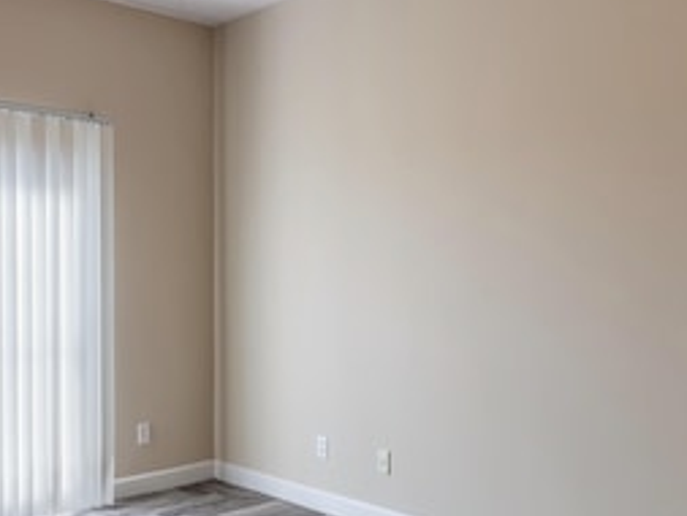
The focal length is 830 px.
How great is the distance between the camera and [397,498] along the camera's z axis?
417cm

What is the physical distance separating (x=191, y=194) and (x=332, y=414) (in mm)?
1593

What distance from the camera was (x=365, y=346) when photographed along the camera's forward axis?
4.33 metres

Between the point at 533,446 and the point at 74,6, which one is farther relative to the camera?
the point at 74,6

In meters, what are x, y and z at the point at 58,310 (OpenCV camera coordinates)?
(-1.54, 0.29, 4.27)

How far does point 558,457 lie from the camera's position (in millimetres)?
3588

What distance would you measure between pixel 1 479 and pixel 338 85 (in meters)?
2.70

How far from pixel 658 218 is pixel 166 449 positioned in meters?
3.00

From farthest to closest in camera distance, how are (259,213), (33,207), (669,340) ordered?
1. (259,213)
2. (33,207)
3. (669,340)

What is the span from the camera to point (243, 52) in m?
4.99

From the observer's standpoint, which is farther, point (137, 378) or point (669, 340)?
point (137, 378)

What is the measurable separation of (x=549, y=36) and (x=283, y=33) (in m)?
1.67

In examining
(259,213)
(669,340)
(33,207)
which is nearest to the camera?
(669,340)

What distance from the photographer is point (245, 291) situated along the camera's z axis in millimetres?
4997

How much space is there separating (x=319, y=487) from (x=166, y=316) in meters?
1.33

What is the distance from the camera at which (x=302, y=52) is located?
15.3ft

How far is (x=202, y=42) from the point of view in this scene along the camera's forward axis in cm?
509

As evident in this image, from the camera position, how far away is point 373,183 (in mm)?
4308

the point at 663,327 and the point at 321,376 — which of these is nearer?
the point at 663,327

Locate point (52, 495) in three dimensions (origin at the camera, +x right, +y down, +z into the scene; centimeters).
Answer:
(-156, 128, 423)

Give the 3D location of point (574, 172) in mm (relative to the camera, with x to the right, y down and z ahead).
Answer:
(905, -343, 3567)

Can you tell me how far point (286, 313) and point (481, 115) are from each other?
5.26 ft

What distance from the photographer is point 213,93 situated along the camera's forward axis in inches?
202
